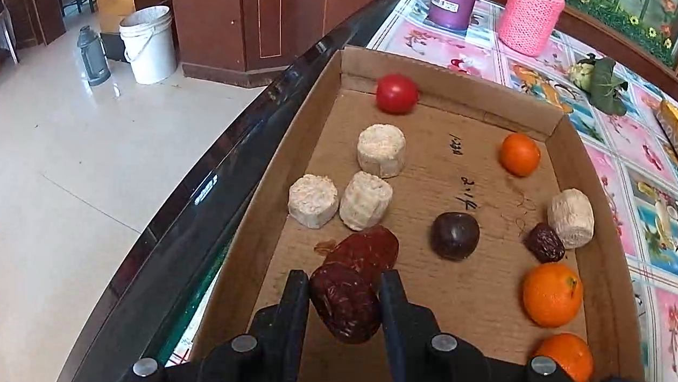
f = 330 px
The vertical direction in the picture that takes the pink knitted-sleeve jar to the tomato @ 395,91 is down.
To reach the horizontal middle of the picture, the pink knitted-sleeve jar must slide left.
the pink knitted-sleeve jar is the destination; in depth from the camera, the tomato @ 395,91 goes farther
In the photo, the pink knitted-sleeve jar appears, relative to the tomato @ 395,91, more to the right.
